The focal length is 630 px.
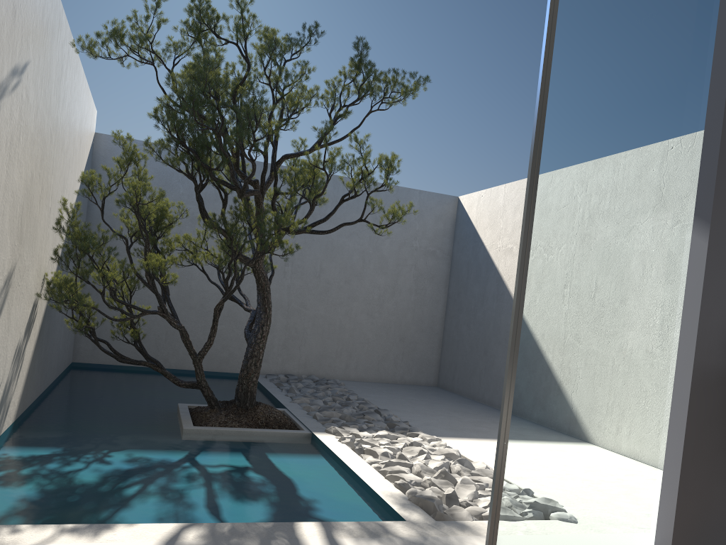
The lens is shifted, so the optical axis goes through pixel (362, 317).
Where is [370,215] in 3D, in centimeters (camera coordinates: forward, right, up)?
(861, 10, 141)

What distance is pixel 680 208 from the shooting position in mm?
2936

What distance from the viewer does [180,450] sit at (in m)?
4.24

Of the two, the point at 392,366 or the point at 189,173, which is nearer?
the point at 189,173

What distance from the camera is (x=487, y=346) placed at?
25.8ft

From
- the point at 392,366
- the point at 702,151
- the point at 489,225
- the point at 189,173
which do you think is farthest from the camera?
the point at 392,366

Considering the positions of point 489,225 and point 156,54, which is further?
point 489,225

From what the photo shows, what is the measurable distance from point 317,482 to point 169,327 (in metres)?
4.61

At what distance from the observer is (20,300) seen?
4143 mm

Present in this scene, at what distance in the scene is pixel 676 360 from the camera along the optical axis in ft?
9.70

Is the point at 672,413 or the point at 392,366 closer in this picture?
the point at 672,413

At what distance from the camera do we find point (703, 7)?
9.56ft

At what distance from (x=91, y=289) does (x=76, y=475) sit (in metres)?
4.54

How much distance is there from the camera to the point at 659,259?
9.56 feet

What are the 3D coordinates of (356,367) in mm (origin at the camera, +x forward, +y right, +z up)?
(8676, -83, -680)

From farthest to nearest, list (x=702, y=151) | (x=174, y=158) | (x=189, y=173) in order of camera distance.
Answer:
1. (x=189, y=173)
2. (x=174, y=158)
3. (x=702, y=151)

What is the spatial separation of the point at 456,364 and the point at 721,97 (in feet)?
19.5

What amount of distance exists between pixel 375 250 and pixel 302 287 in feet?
3.78

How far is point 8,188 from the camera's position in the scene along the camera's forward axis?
352 centimetres

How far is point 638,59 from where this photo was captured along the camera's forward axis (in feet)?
9.23

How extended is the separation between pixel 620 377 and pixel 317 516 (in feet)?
5.41

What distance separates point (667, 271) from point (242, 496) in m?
2.46

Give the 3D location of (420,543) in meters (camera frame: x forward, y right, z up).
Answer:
(2.90, 0.27, -1.04)
